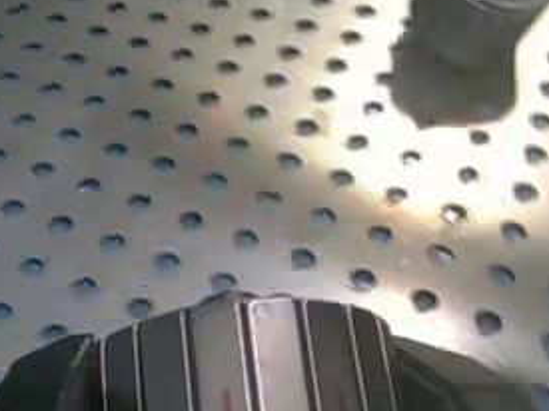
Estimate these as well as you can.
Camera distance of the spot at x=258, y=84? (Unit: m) 0.259
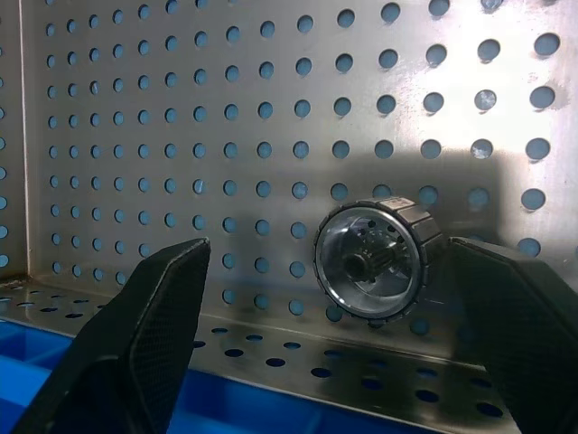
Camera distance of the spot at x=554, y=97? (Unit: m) 0.114
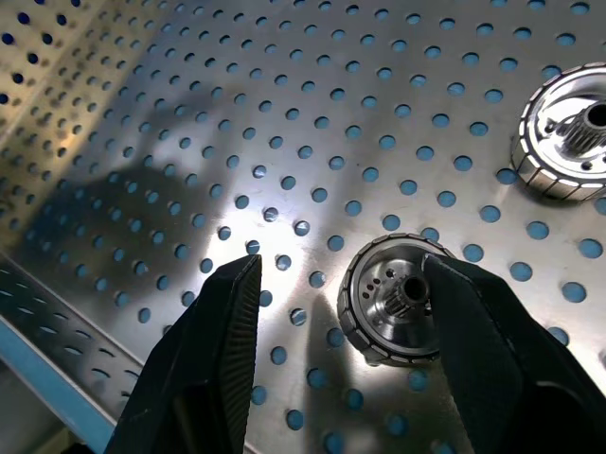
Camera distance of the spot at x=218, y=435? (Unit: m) 0.064
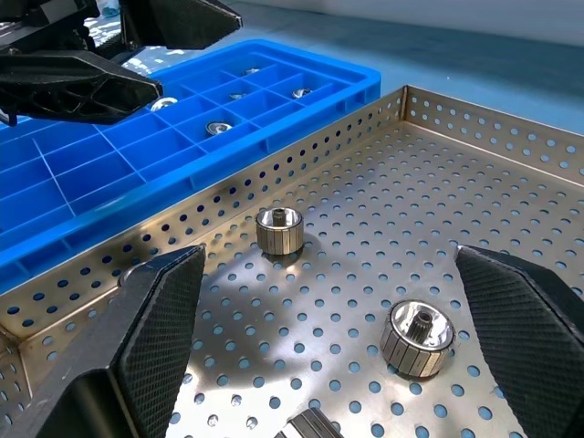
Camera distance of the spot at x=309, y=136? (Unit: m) 0.319
